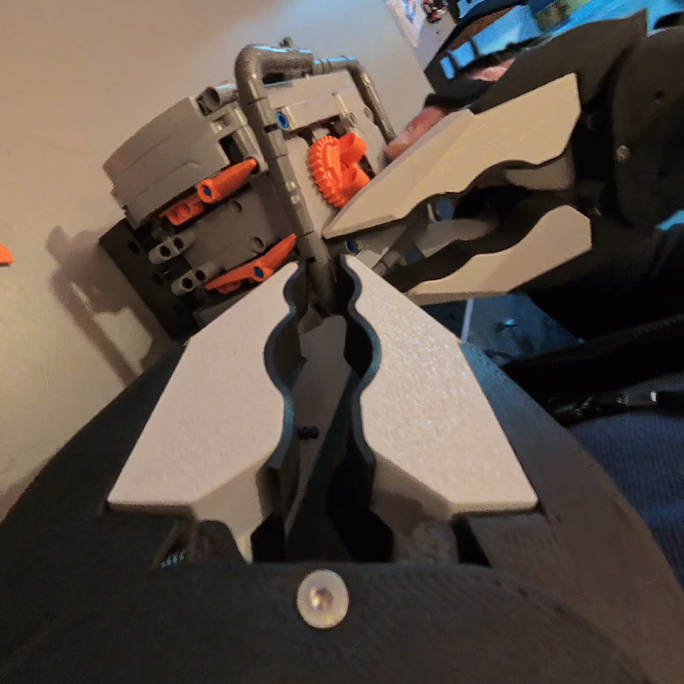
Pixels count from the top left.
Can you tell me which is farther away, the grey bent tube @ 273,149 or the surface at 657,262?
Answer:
The surface at 657,262
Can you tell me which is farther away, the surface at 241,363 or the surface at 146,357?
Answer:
The surface at 146,357
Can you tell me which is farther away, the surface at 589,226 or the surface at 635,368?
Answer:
The surface at 635,368
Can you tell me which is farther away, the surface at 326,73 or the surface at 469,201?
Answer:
The surface at 469,201
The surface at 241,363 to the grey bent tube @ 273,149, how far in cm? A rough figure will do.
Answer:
7 centimeters
